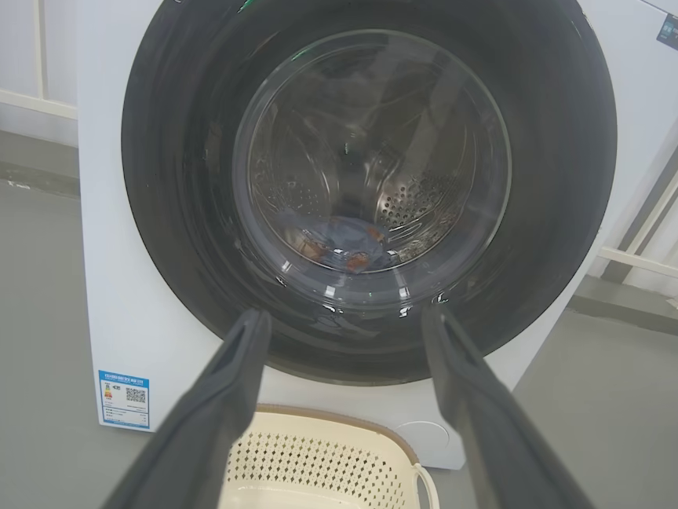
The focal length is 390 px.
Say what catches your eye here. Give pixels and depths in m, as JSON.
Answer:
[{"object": "door", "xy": [184, 233], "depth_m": 0.389}]

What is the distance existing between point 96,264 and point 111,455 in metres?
0.289

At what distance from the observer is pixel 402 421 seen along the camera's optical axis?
55.4cm

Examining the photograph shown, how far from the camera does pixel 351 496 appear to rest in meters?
0.556

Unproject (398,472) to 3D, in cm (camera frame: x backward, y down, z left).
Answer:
(-50.9, 29.0, -7.9)

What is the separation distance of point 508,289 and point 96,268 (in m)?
0.459

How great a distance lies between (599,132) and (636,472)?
723mm

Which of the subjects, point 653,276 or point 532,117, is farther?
point 653,276

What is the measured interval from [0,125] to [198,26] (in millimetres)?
1213

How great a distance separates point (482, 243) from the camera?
41.5cm

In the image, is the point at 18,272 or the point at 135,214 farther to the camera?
the point at 18,272

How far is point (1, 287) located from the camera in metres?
0.776

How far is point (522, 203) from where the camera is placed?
1.243ft

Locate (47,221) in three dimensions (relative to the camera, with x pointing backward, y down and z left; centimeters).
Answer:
(-100.7, -8.4, 75.5)

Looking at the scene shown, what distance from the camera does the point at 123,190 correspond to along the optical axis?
0.397 meters

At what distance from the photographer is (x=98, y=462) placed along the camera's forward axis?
52.8cm

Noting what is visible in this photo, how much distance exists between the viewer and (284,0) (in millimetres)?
291

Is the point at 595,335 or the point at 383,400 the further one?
the point at 595,335
